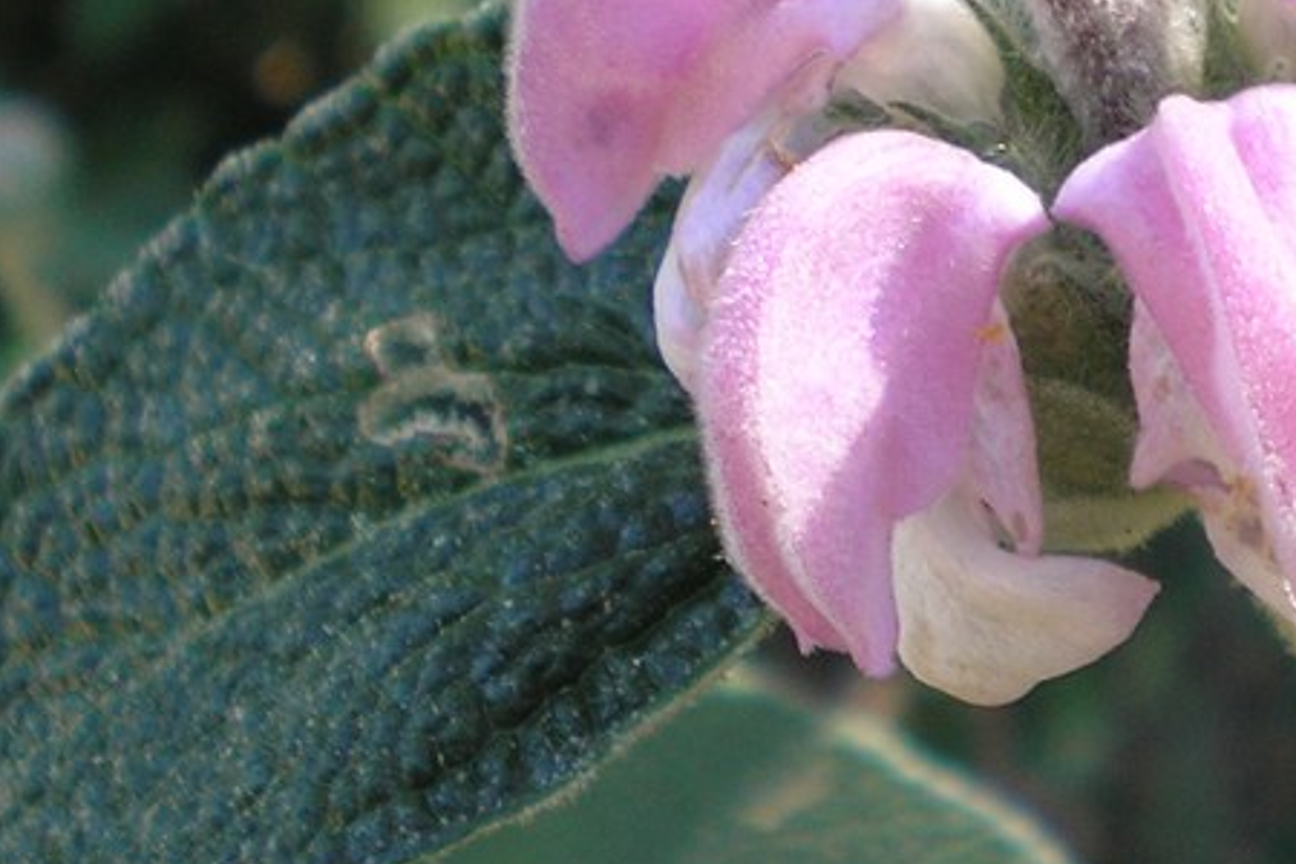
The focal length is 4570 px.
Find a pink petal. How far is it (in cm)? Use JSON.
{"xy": [853, 370], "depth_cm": 12.5}
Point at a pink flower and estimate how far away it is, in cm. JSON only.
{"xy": [1202, 203], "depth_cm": 12.3}
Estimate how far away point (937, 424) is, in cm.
12.6
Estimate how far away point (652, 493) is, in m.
0.146
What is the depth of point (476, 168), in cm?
15.8
